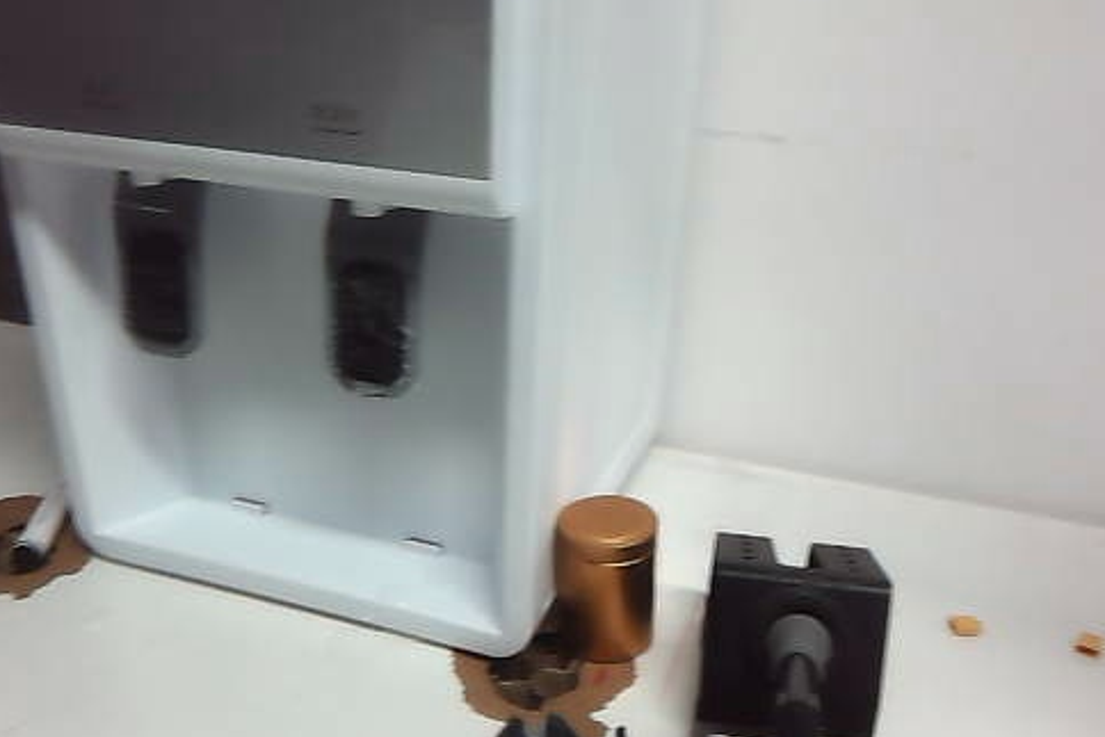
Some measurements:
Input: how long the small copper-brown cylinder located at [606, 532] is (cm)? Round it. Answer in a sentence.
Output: Measured along its longest side, the small copper-brown cylinder located at [606, 532] is about 8 centimeters.
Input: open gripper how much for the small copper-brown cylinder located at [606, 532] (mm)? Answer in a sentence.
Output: Edge to edge, the small copper-brown cylinder located at [606, 532] spans 43 millimeters.
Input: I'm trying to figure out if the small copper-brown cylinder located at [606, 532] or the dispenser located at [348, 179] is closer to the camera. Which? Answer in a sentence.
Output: Checking the small copper-brown cylinder located at [606, 532] against the dispenser located at [348, 179], the one with less depth is the dispenser.
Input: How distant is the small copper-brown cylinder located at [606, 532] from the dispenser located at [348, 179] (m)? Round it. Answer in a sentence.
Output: The real-world distance between the dispenser located at [348, 179] and the small copper-brown cylinder located at [606, 532] is approximately 0.19 meters.
